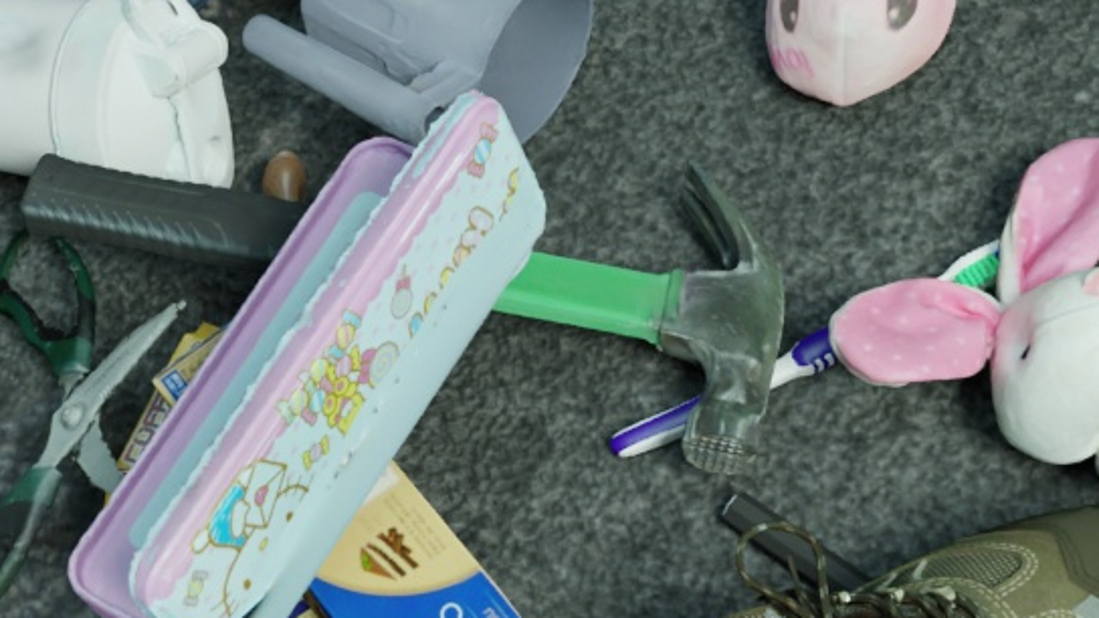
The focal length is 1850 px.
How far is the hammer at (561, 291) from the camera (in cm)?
77.0
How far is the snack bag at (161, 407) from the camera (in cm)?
81.5
